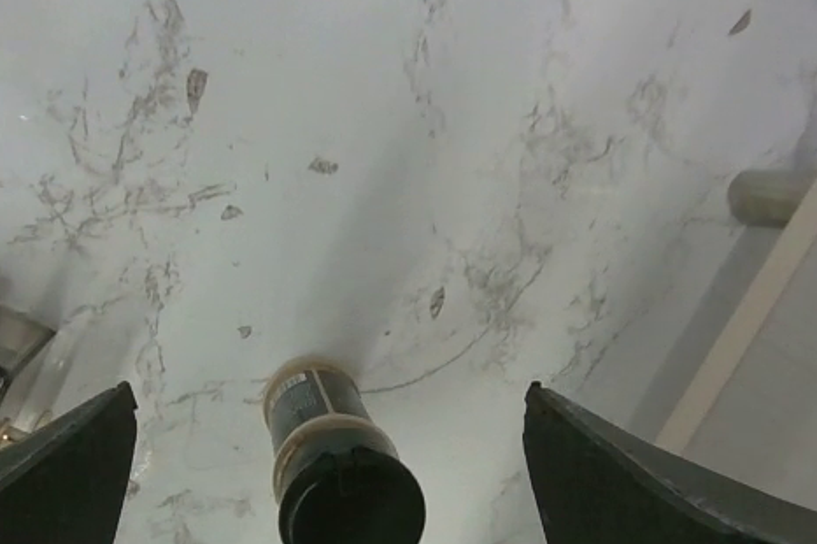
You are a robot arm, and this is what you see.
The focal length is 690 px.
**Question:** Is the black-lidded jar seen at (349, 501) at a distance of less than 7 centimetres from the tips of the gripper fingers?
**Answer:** yes

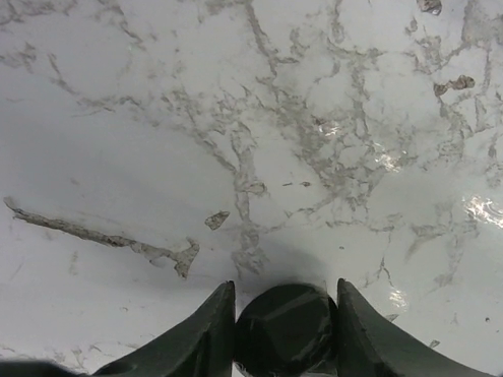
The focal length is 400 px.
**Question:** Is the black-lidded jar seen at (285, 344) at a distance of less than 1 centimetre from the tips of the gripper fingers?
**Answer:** no

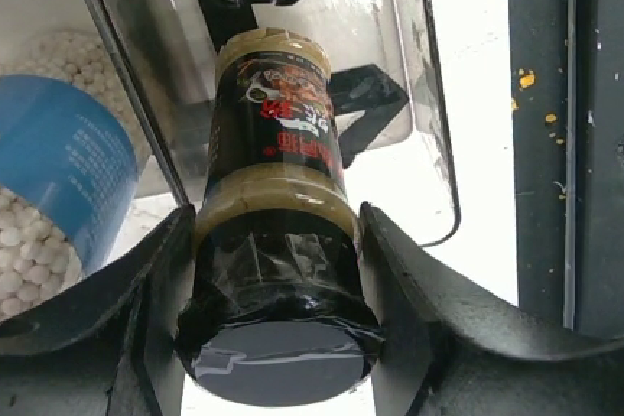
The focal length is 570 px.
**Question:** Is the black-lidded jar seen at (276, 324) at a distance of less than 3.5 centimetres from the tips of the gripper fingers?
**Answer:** no

